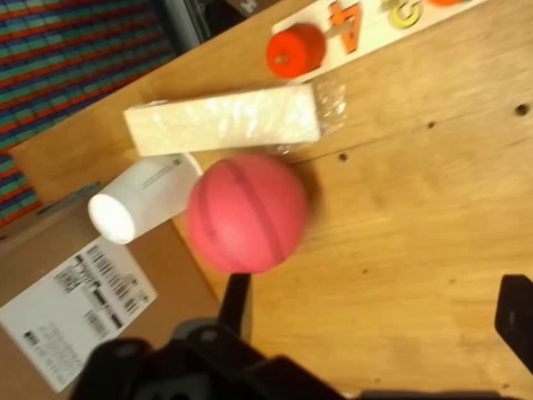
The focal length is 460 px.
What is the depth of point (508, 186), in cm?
39.5
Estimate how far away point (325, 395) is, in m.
0.088
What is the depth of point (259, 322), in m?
0.641
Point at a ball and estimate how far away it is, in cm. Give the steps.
Position in the image: (247, 208)
Opposite edges: (188, 214), (307, 214)
Size in pixels = 307 - 188 = 119 px
Physical size ≈ 11.6 cm
Depth = focal length * physical size / size in pixels = 460 * 11.6 / 119 = 44.8 cm
